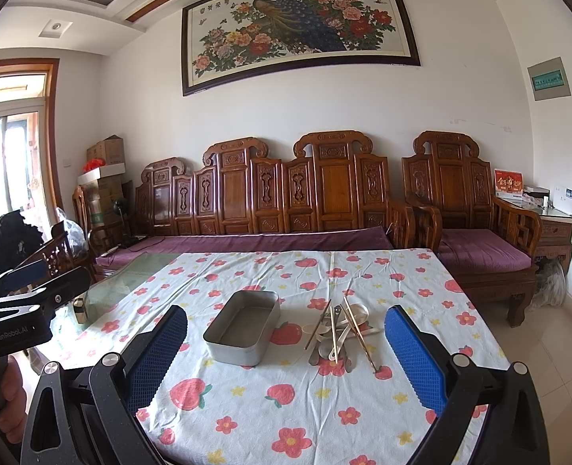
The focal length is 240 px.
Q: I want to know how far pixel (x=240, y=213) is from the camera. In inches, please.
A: 67.1 in
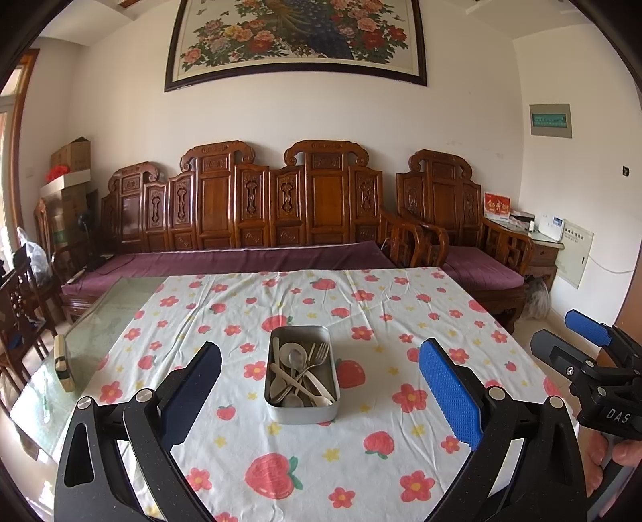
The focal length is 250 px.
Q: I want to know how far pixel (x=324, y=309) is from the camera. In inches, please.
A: 26.5 in
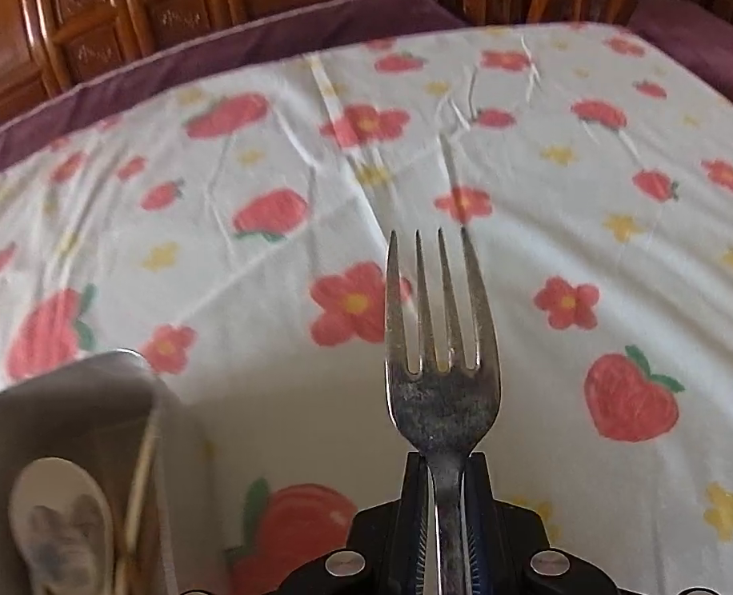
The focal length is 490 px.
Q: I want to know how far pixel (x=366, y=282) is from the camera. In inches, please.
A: 10.5 in
